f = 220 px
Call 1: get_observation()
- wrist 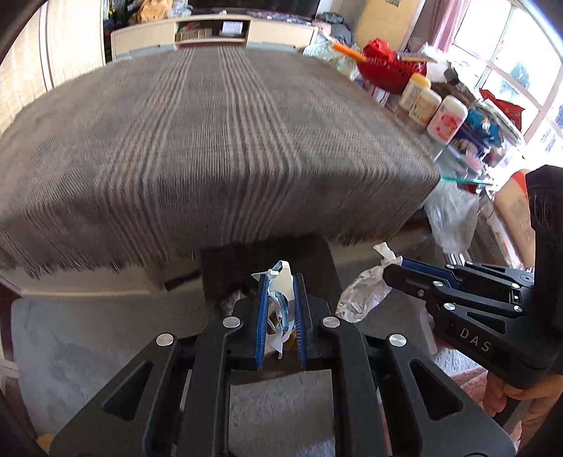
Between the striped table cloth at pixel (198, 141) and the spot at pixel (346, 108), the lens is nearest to the striped table cloth at pixel (198, 141).
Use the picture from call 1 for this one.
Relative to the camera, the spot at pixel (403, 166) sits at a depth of 23 centimeters.
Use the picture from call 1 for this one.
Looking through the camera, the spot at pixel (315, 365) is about 6 centimeters away.
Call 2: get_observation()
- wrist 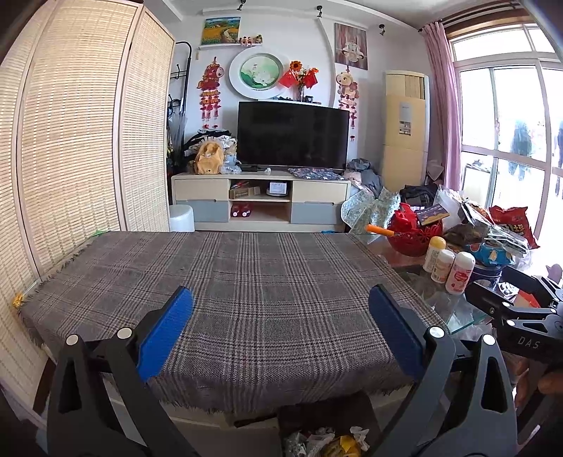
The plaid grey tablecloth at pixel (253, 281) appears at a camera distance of 47 centimeters.
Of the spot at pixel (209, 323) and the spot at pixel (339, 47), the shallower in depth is the spot at pixel (209, 323).
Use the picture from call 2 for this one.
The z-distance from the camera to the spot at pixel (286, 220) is 182 centimeters.
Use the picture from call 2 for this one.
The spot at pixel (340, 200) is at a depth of 177 centimeters.
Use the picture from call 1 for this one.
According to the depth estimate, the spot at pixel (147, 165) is 15 centimeters from the camera.
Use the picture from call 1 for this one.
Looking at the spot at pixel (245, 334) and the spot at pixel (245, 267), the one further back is the spot at pixel (245, 267).
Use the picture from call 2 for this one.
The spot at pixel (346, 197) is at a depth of 176 centimeters.
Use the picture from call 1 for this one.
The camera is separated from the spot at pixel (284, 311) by 11 centimeters.
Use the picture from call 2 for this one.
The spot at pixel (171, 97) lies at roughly 174 centimeters from the camera.
